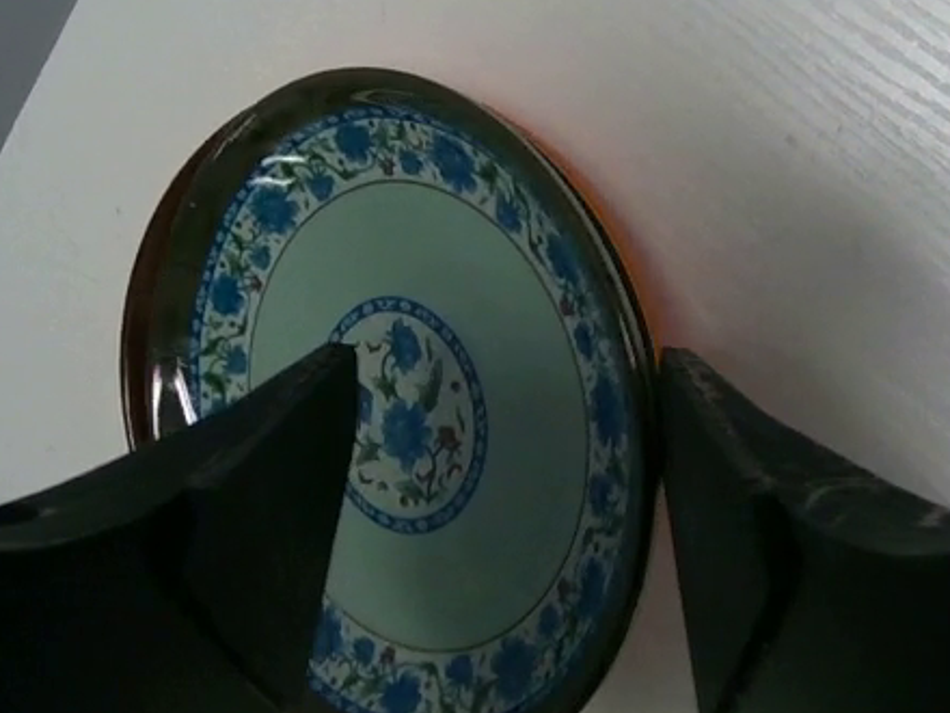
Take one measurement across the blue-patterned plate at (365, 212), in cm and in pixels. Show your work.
True size ≈ 14.8 cm
Edge pixels: (242, 115), (577, 707)
Apparent size = √((577 − 242)² + (707 − 115)²) = 680 px
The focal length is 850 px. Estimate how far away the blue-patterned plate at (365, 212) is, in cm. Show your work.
Distance from the camera = focal length × true size / apparent size = 850 × 14.8 / 680 = 18.5 cm
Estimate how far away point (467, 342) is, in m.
0.19
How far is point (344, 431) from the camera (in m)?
0.14
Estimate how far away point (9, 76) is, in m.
0.27
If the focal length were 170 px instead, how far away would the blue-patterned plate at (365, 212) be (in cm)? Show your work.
Distance from the camera = focal length × true size / apparent size = 170 × 14.8 / 680 = 3.7 cm
